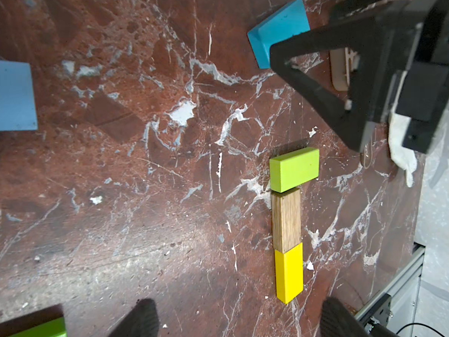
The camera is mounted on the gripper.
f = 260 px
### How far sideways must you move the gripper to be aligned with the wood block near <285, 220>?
right: 0.046 meters

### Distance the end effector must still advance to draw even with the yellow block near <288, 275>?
0.133 meters

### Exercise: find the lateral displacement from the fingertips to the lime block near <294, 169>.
right: 0.055 meters

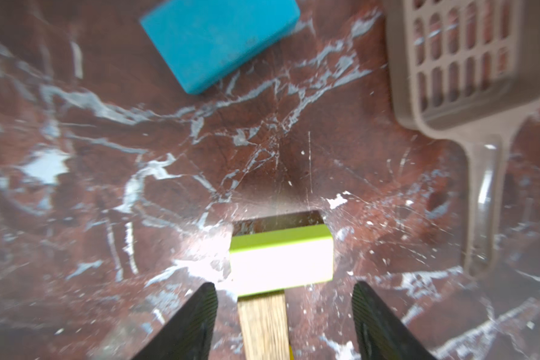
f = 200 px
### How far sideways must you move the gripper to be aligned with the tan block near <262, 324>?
left: 0.014 meters

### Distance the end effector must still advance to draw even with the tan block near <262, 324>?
0.014 meters

